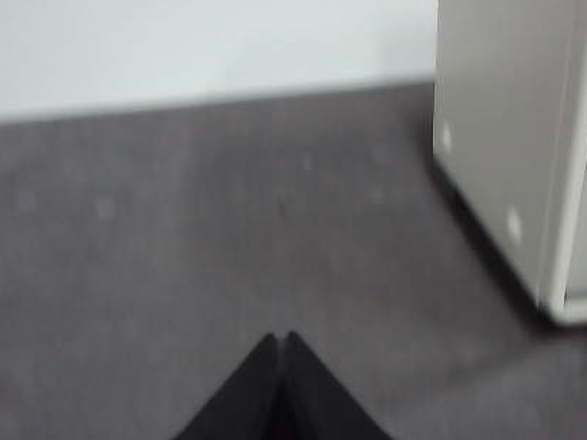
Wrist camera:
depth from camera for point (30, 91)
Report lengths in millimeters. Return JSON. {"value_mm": 721}
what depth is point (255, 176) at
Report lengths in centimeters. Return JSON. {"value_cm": 56.5}
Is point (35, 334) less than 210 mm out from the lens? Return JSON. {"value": false}
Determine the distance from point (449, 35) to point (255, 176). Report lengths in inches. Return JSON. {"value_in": 8.2}
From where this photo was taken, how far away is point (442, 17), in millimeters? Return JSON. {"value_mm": 449}
